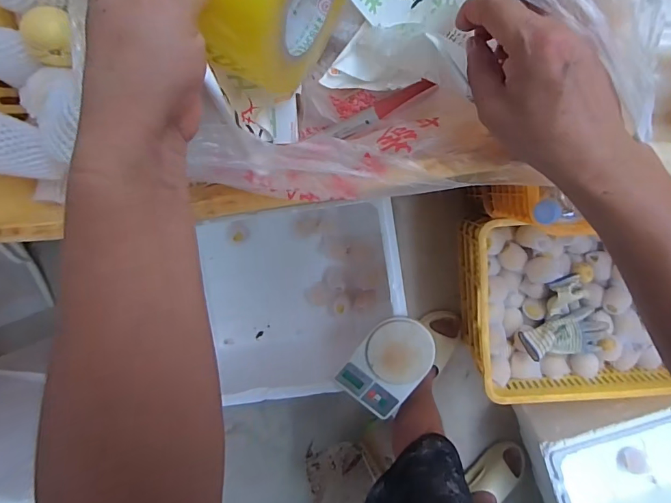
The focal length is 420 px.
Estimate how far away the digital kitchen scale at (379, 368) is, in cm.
90.0
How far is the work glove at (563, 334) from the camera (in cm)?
96.0
